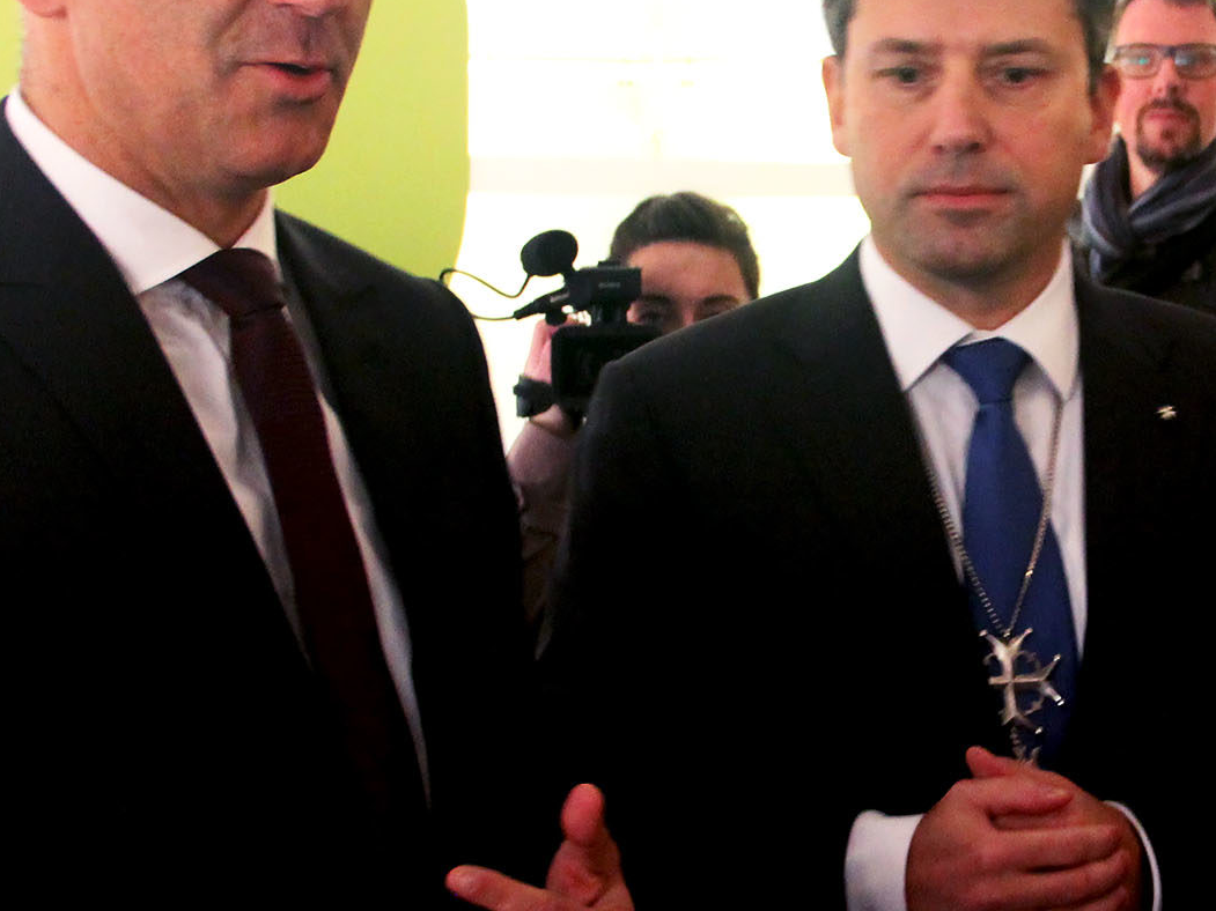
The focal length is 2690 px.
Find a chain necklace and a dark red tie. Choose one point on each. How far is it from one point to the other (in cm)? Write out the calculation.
Chain necklace: pixel (1002, 629), depth ≈ 200.3 cm
Dark red tie: pixel (314, 527), depth ≈ 173.6 cm
Difference across the image ≈ 49.1 cm
Depth difference = 200.3 - 173.6 = 26.7 cm
Total distance = sqrt(difference across the image^2 + depth difference^2) = sqrt(49.1^2 + 26.7^2) = 55.9 cm
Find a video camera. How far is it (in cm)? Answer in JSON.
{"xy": [577, 339], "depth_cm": 269.2}
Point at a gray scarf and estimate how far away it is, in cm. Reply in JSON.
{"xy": [1157, 201], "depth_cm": 328.1}
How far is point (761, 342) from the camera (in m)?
2.096
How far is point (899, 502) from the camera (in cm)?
201.2
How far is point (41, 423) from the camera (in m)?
1.658
